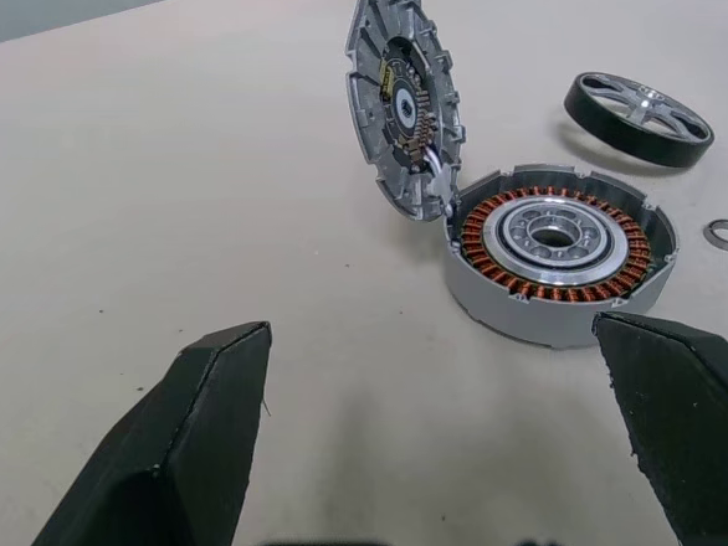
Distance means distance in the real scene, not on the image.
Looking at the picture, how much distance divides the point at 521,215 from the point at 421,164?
48mm

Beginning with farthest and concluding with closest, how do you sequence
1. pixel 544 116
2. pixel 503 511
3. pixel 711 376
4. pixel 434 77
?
pixel 544 116 > pixel 434 77 > pixel 503 511 > pixel 711 376

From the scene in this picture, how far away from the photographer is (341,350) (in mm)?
180

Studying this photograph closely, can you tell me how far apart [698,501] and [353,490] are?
0.096 metres

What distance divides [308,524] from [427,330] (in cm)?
7.9

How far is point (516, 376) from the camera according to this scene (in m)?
0.170

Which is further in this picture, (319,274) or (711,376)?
(319,274)

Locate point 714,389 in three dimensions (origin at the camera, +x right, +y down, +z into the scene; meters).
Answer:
(0.050, 0.017, 0.068)

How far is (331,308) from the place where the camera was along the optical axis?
0.194 metres

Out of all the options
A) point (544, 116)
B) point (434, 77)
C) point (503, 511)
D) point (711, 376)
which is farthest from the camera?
point (544, 116)

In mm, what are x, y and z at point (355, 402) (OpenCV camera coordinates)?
(-3, 43, 165)

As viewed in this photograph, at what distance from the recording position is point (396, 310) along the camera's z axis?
7.60 inches

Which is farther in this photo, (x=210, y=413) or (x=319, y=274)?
(x=319, y=274)

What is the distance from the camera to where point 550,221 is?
19.8 centimetres

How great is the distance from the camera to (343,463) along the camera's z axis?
15.0 centimetres

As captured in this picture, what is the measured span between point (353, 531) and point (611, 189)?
0.167m

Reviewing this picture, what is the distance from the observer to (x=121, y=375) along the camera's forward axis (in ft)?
0.593

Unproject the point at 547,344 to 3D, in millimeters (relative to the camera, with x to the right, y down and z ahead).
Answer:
(66, 26, 176)

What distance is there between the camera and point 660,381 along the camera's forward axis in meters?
0.080

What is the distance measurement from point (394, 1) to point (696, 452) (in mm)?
167

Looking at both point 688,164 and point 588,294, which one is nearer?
point 588,294

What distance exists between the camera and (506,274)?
0.177m

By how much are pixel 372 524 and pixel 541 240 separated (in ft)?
0.414
